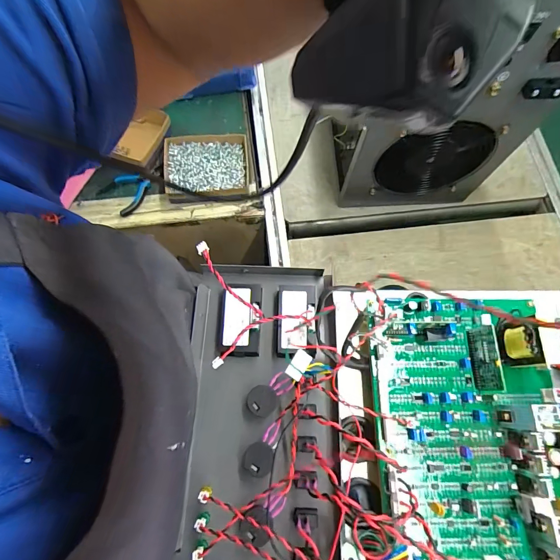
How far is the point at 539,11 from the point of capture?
1.220 feet

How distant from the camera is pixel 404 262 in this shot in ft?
2.429

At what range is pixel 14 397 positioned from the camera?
5.92 inches

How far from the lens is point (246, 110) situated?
0.864m

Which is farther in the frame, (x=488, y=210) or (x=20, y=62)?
(x=488, y=210)

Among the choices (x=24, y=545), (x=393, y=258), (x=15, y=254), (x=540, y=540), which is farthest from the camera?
(x=393, y=258)

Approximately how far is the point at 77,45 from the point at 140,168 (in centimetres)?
65.2

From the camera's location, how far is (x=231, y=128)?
2.636 ft

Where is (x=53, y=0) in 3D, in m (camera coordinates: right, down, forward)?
(-0.097, -0.120, 0.149)

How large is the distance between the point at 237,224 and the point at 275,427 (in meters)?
0.533

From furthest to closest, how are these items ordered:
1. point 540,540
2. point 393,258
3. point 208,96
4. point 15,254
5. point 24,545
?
point 208,96 > point 393,258 > point 540,540 > point 15,254 > point 24,545

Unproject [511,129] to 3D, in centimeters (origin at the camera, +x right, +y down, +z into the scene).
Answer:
(37.7, -24.4, 56.3)

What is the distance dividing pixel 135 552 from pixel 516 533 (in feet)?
1.029

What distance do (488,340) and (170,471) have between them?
29.6 cm

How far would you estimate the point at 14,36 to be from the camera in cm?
14.8

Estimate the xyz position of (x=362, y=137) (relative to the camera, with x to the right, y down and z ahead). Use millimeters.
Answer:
(120, -208, 506)

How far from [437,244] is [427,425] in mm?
511

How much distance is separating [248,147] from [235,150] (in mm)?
32

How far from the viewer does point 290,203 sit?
77.1 cm

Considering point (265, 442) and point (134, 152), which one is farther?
point (134, 152)

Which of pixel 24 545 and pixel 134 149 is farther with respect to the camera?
pixel 134 149

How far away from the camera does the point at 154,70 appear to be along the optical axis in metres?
0.198

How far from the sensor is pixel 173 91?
0.688 feet
